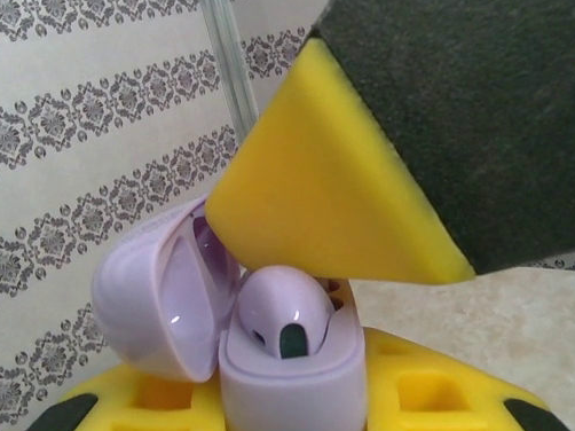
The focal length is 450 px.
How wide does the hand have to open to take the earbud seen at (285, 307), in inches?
0.5 in
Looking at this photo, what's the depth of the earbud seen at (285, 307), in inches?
2.5 in
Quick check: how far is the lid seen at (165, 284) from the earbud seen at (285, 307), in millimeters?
18 mm
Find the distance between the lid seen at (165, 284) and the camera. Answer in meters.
0.065 m
